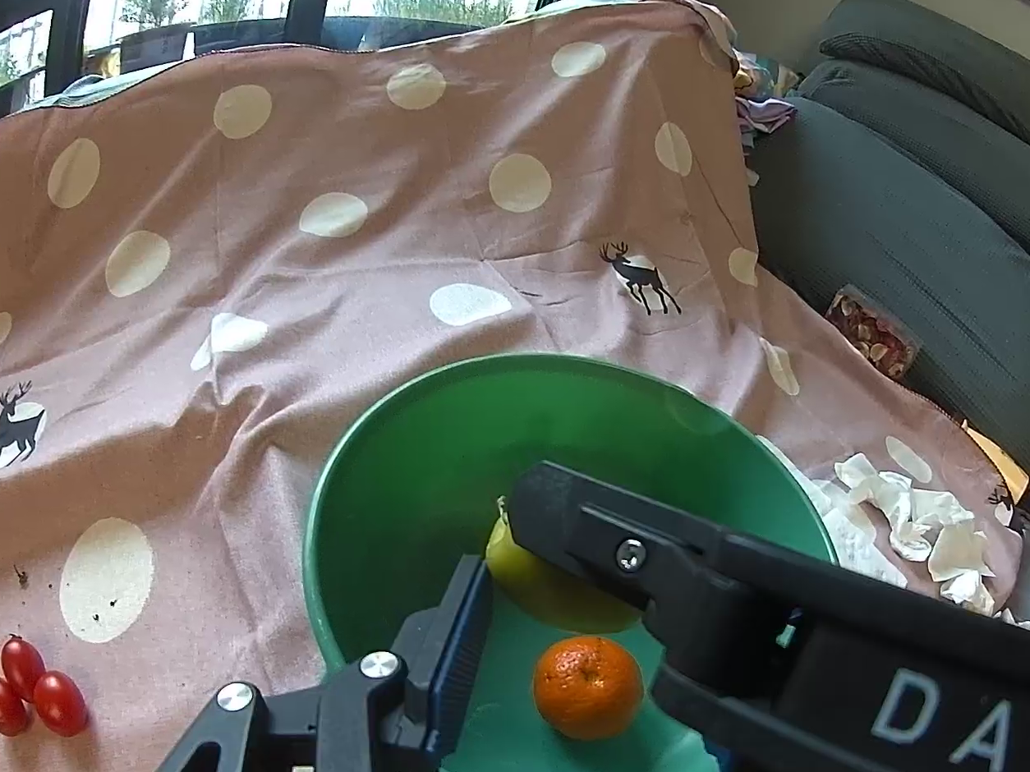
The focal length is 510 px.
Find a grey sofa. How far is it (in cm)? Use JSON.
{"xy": [914, 178], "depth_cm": 56.5}
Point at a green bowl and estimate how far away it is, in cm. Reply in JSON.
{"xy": [389, 498], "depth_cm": 20.3}
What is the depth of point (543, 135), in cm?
47.7
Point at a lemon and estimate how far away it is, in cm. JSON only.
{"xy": [536, 588], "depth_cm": 10.8}
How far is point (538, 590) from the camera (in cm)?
10.8
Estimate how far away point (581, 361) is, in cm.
24.3
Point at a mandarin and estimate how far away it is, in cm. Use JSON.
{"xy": [587, 686], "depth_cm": 16.7}
